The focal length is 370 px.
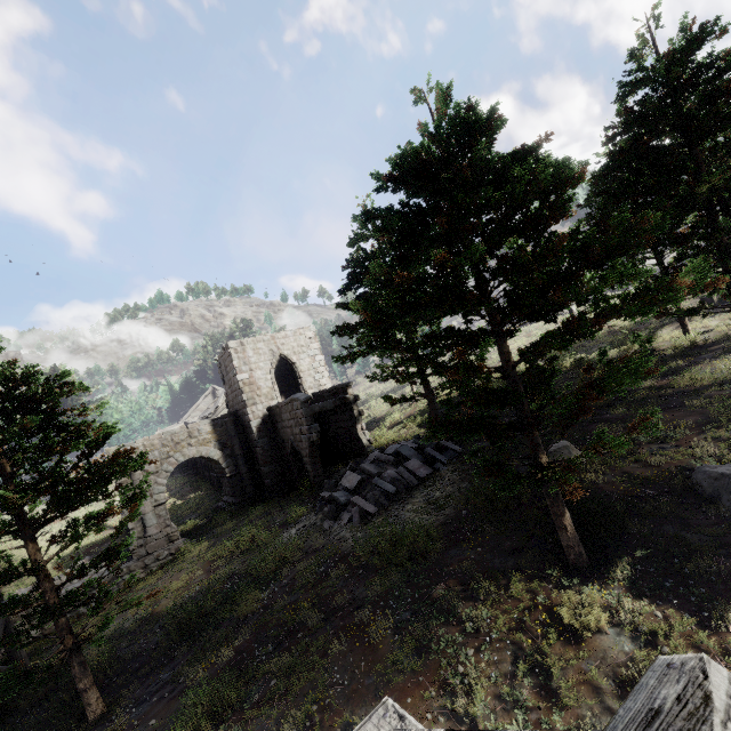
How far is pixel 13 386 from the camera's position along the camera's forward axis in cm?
865

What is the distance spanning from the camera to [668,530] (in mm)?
6883

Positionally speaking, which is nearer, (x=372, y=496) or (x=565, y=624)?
(x=565, y=624)

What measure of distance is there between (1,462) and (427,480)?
1243cm

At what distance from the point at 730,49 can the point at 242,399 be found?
78.1 feet

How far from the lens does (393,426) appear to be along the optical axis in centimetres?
2402

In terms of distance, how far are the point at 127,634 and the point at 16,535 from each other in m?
6.84

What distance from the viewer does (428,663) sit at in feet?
20.5

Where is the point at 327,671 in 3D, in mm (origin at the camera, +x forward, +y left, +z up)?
(6910, 723, -5776)

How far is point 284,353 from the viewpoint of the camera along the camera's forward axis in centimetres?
2397

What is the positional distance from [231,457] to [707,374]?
24.1m

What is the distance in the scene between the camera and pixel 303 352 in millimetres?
24719

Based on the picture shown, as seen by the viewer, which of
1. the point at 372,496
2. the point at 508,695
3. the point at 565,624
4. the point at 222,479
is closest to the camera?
the point at 508,695

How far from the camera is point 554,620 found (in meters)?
6.14

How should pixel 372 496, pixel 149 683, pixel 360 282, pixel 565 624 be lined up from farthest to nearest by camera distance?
1. pixel 360 282
2. pixel 372 496
3. pixel 149 683
4. pixel 565 624

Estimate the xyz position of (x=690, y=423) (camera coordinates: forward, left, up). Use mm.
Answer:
(10836, -9634, -1710)

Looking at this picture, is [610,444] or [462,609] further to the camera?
[462,609]

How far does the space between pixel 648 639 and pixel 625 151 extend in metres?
13.3

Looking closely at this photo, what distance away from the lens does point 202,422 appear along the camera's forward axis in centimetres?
2303

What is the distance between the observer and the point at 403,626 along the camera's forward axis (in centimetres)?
711

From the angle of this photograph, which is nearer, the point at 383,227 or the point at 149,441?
the point at 383,227

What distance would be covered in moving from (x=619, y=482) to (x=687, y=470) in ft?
5.09

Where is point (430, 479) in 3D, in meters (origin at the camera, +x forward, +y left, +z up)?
(13.42, -2.37, -4.17)
